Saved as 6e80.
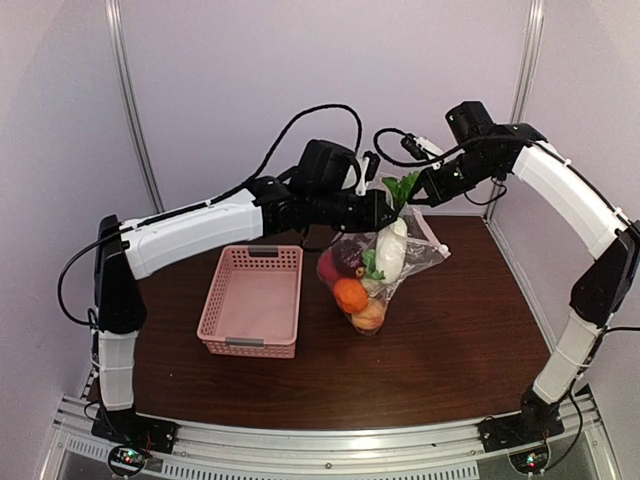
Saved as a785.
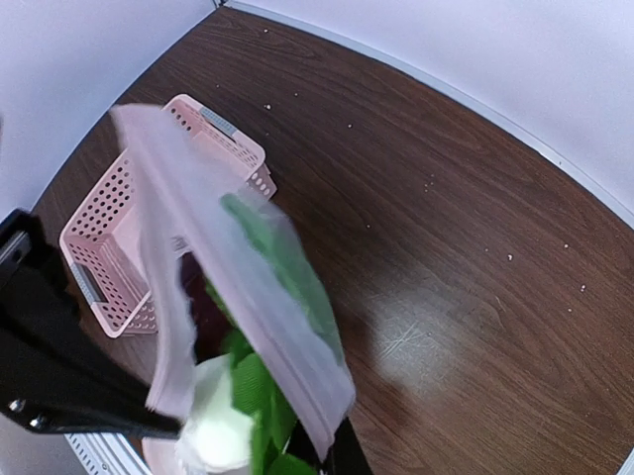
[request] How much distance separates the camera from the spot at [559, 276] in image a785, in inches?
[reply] 13.6
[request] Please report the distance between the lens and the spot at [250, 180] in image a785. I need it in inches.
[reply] 14.8
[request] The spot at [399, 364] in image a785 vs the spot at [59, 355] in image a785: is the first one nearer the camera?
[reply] No
